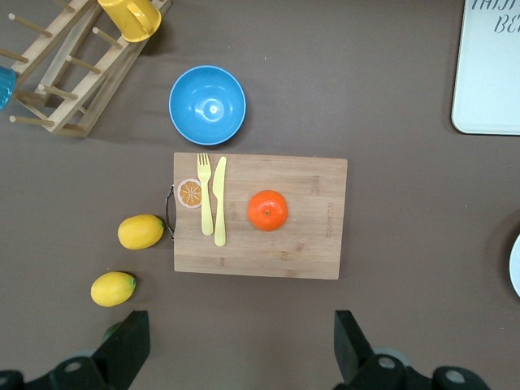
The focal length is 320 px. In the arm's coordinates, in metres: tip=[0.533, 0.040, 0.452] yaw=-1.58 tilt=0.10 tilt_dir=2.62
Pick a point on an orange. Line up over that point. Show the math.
Orange: pixel (268, 211)
Where the gripper would land: (268, 193)
Gap right in the picture ≈ 0.001 m
Gap up in the picture ≈ -0.028 m
Picture right, in the arm's axes = (cos(yaw), sin(yaw)) = (cos(-1.58), sin(-1.58)) = (-0.009, -1.000)
Picture up, in the arm's axes = (-sin(yaw), cos(yaw)) = (1.000, -0.009)
Move = gap right × picture right + gap up × picture up = 0.001 × (-0.009, -1.000) + (-0.028) × (1.000, -0.009) = (-0.028, -0.001) m
Target = tip + move = (0.533, 0.040) + (-0.028, -0.001) = (0.505, 0.039) m
Length of the move = √((-0.028)² + (-0.001)²) = 0.028 m
Lined up to begin with (within 0.02 m)? 0.028 ≥ 0.02, so no
